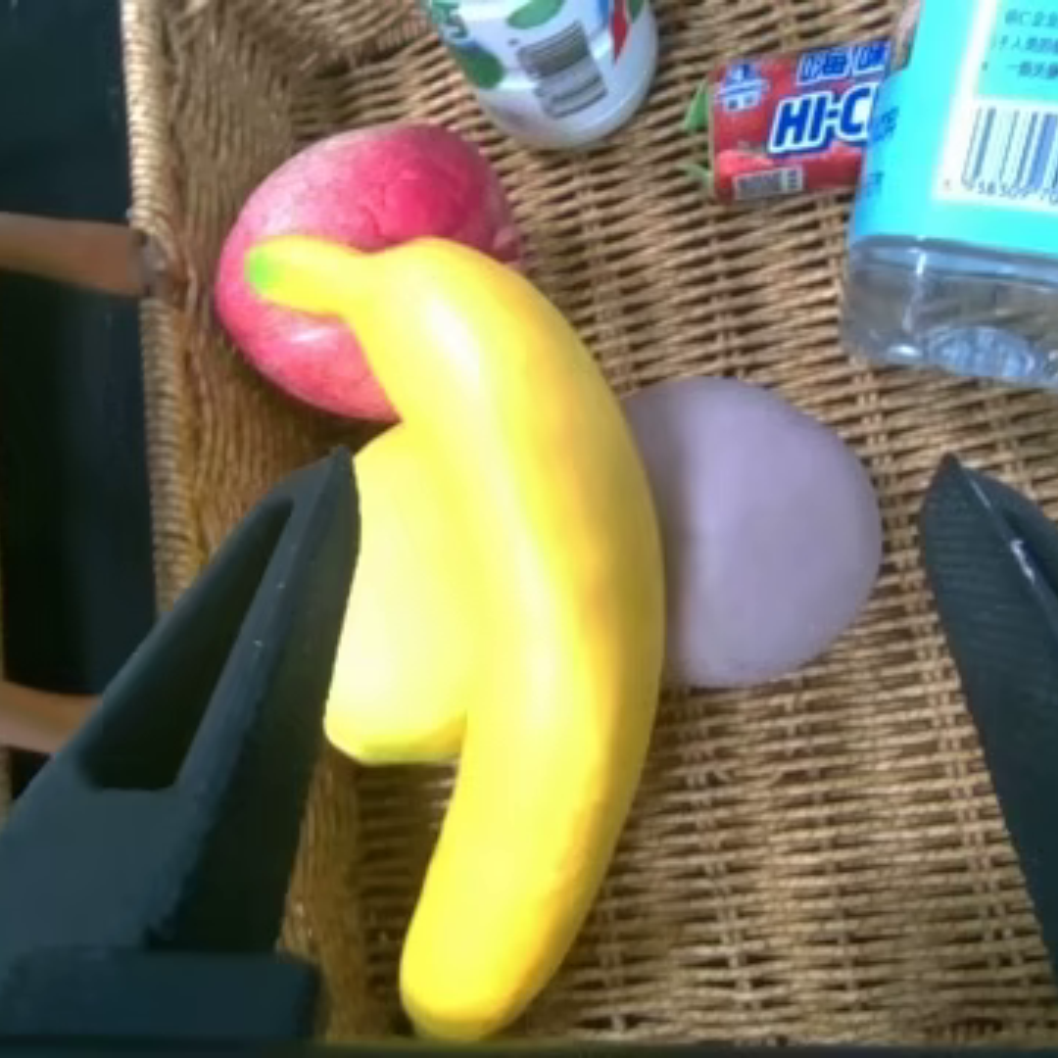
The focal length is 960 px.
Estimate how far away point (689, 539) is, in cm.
19.1
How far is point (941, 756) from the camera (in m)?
0.216
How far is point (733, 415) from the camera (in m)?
0.195
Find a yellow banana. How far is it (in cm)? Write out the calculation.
Pixel: (512, 648)
Endpoints: (420, 241), (569, 949)
Size in pixels = √((569 - 420)² + (949 - 241)²) = 724 px
Physical size ≈ 14.3 cm
Depth = focal length · physical size / size in pixels = 960 · 14.3 / 724 = 19.0 cm
